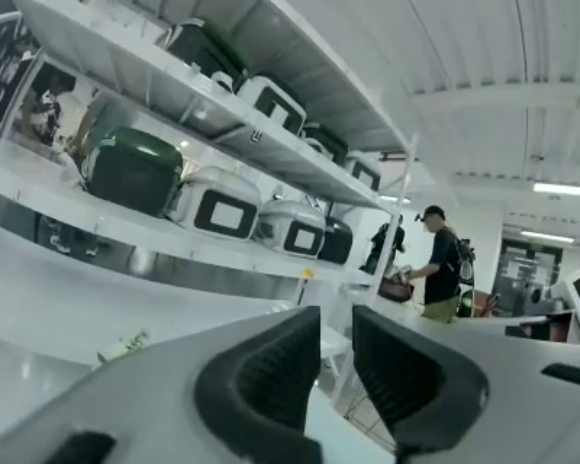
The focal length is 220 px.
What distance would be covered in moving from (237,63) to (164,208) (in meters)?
0.57

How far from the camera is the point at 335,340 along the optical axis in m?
1.25

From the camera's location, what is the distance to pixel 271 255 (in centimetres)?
86.0

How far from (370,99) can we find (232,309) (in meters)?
1.31

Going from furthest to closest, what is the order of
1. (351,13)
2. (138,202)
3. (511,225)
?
(511,225)
(351,13)
(138,202)

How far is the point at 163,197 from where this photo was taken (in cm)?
72.1

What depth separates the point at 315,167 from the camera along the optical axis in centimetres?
85.5

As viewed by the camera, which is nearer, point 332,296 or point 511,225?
point 332,296

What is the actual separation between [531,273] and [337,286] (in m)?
5.96

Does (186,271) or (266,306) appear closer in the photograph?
(266,306)

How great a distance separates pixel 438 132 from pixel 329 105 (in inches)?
86.92

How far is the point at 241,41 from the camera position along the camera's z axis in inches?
31.49

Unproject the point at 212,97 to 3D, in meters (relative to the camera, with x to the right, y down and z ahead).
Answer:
(-0.227, -0.358, 0.531)

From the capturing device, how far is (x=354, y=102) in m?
0.95

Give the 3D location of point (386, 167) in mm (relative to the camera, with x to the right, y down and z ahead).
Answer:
(2108, -1410, 4343)

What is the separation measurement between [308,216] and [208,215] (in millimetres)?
461

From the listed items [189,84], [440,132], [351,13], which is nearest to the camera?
[189,84]

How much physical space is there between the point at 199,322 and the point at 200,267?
2.15 m

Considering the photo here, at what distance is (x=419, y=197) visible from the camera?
15.011 feet

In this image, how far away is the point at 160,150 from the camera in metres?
0.68

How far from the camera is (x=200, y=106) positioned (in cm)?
68.4

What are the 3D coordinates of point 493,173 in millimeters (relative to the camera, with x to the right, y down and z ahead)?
(3251, -860, 2488)

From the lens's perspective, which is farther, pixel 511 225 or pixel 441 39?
pixel 511 225
